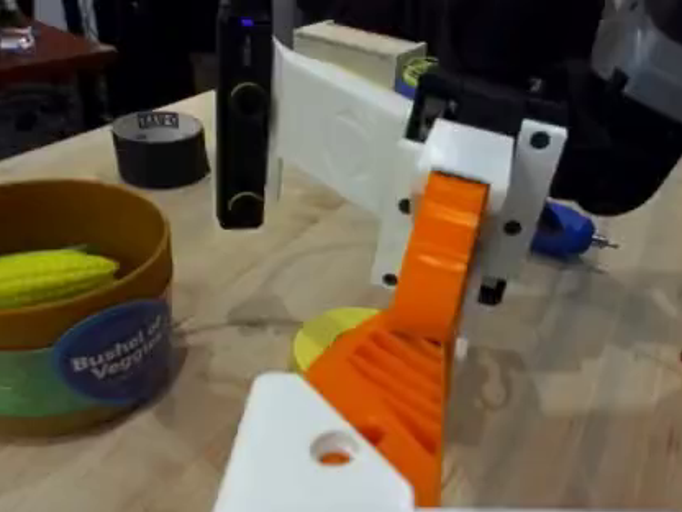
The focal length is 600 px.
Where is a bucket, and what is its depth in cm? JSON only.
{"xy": [51, 366], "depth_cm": 29.6}
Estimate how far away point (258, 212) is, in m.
0.352
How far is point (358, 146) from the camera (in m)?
0.285
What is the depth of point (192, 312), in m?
0.439
